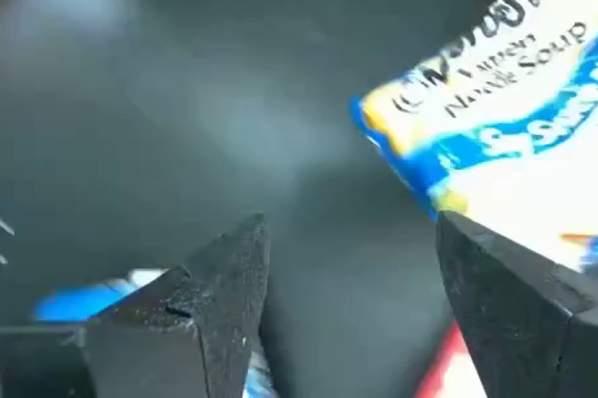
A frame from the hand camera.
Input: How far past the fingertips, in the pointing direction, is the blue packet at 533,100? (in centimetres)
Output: 5.8 cm.
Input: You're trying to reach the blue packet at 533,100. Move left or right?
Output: Right.
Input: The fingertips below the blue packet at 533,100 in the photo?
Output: Yes.
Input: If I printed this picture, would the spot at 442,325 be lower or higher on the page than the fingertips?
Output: Lower.
